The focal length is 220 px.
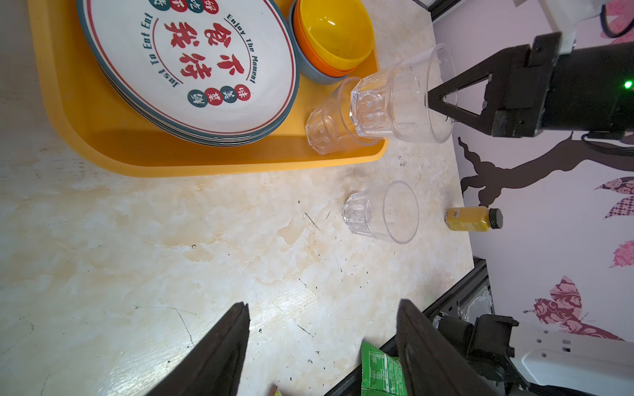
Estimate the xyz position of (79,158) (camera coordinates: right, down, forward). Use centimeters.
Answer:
(-21.3, -2.5, 19.6)

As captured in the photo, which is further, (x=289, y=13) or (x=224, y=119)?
(x=289, y=13)

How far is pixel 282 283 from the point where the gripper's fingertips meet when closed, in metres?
0.214

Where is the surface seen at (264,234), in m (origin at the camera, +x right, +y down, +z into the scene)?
(-0.072, 0.056, 0.285)

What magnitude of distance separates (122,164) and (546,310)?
892mm

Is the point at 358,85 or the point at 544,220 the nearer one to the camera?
the point at 358,85

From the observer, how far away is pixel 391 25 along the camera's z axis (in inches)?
20.37

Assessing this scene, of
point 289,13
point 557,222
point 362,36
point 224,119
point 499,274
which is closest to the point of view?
point 224,119

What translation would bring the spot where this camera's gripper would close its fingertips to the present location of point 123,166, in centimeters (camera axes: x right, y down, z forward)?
(-13.9, -6.5, 6.3)

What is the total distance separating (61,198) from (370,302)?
1.319 feet

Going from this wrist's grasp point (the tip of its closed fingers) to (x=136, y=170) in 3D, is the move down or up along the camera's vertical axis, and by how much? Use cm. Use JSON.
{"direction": "up", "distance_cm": 6.3}

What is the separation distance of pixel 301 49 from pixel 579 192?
0.677 m

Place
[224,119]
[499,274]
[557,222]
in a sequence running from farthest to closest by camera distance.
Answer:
[499,274]
[557,222]
[224,119]

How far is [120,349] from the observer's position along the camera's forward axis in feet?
0.649

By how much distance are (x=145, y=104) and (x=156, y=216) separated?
0.100 metres

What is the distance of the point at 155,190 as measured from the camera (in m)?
0.224

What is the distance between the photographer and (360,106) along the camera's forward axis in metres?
0.242

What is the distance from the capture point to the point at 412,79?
20.2 centimetres

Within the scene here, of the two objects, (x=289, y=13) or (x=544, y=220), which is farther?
(x=544, y=220)

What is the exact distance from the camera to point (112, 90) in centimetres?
21.2

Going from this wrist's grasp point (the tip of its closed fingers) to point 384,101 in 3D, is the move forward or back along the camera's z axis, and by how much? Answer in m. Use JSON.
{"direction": "forward", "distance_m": 0.128}

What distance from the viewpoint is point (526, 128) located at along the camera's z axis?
0.542 ft

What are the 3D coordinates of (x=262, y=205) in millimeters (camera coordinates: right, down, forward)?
(-75, 20, 288)

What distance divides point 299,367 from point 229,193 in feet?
0.761

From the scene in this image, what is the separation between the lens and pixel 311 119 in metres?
0.324

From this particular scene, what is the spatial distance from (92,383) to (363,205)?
1.048ft

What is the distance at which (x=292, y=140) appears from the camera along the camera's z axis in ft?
1.058
